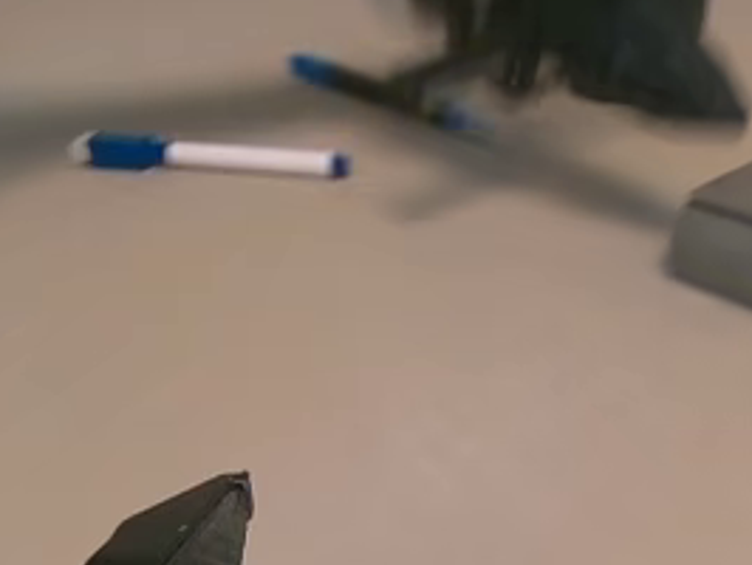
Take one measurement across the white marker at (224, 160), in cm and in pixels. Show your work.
Real size ≈ 11.5 cm
Edge pixels: (71, 147), (347, 171)
Size in the image = √((347 − 71)² + (171 − 147)²) = 277 px
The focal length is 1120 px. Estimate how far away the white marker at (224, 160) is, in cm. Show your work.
Distance = focal length × real size / size in the image = 1120 × 11.5 / 277 = 46.5 cm
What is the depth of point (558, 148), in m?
0.466
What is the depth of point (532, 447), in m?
0.294
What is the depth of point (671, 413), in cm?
30.8
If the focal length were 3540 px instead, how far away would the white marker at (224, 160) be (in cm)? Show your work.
Distance = focal length × real size / size in the image = 3540 × 11.5 / 277 = 147.0 cm
